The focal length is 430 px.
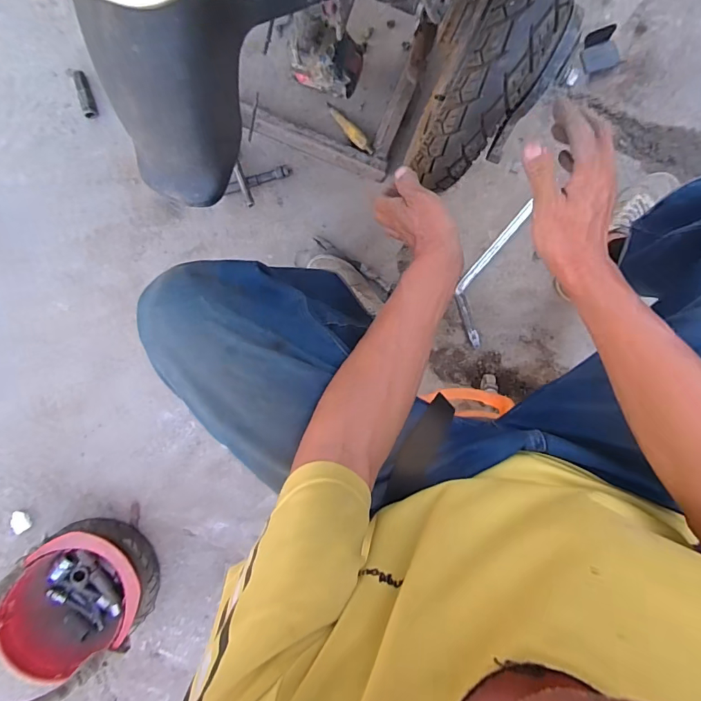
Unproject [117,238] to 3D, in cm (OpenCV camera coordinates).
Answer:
(-44.4, -21.3, 81.2)

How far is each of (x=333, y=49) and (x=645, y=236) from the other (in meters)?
0.555

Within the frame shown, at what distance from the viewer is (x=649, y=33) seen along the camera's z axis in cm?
82.9

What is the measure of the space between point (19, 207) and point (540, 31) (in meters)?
0.905

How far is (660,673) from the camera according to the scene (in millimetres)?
196

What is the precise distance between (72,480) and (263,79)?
2.838 feet

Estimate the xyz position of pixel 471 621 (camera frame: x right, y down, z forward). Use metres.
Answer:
(0.066, 0.147, 0.235)

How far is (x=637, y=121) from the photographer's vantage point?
83.8cm

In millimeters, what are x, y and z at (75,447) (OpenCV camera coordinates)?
(-550, 194, 838)

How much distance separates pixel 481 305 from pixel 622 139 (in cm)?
40.1

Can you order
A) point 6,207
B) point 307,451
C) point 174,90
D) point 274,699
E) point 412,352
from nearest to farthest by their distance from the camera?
1. point 274,699
2. point 174,90
3. point 307,451
4. point 412,352
5. point 6,207

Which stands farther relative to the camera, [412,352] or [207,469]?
[207,469]

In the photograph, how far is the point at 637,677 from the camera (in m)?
0.192

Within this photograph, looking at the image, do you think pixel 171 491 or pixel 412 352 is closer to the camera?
pixel 412 352

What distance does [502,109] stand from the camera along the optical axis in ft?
1.497

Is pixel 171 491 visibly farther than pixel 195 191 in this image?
Yes

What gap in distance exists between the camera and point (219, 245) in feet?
2.742

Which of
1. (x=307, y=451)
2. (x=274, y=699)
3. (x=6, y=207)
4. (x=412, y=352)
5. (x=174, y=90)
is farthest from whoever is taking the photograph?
(x=6, y=207)

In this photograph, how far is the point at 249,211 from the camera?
32.10 inches

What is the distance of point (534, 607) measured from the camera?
0.236 metres

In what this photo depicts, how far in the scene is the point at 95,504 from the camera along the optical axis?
85.7 cm

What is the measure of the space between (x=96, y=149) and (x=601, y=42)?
94.9cm

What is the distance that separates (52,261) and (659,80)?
3.904ft
